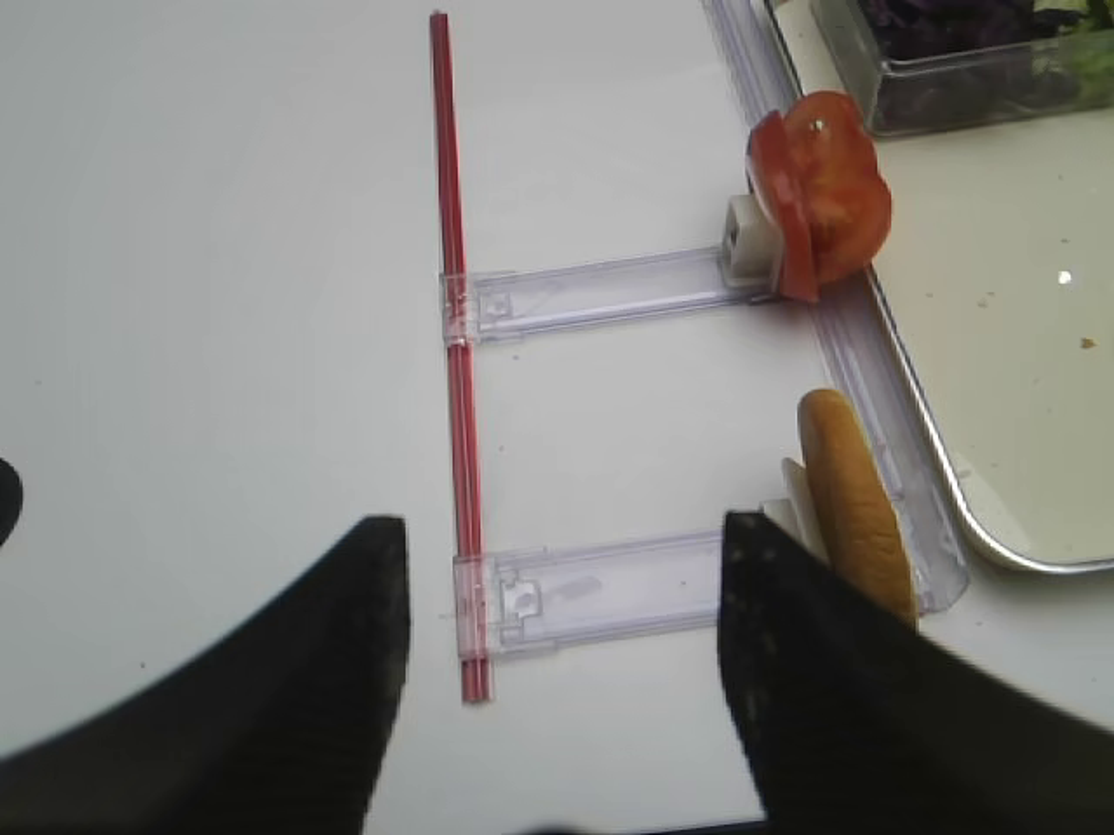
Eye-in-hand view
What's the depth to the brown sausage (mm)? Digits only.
242
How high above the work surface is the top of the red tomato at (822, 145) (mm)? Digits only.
62
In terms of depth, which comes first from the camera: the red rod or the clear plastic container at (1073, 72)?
red rod
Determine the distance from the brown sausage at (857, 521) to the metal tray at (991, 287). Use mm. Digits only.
196
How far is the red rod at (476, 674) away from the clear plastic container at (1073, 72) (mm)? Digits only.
386
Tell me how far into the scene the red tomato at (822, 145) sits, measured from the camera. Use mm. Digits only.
377
